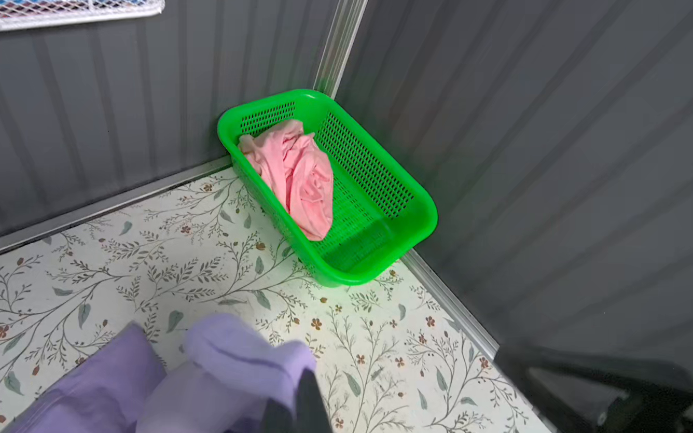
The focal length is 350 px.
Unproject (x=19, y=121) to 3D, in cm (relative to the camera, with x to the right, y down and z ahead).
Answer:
(-40.4, -10.9, 36.8)

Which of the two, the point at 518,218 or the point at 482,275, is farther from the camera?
the point at 482,275

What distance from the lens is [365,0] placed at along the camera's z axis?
0.61 meters

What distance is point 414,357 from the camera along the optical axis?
0.58m

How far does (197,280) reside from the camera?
1.682 feet

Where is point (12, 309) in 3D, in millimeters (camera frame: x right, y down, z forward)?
(-433, 115, 399)

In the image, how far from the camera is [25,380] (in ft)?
1.22

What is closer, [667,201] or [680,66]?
[680,66]

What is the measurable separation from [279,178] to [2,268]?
1.338 ft

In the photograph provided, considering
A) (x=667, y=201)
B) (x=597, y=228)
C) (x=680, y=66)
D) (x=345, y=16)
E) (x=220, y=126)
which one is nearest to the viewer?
(x=680, y=66)

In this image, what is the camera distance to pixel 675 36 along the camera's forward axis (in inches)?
15.52

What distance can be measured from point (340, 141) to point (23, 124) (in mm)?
525

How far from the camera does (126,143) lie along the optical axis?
0.50 metres

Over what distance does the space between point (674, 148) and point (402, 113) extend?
1.140 feet

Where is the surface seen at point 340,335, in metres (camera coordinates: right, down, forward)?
(-0.014, 0.168, 0.550)

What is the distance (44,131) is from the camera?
399 millimetres

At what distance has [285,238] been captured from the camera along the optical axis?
1.998 feet

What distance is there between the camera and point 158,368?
0.43 meters

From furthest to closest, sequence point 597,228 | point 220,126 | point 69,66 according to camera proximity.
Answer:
point 220,126 > point 597,228 > point 69,66

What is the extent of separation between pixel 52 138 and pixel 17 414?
314mm

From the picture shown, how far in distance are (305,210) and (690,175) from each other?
0.47 m

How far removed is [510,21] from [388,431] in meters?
0.53

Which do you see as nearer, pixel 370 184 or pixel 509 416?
pixel 509 416
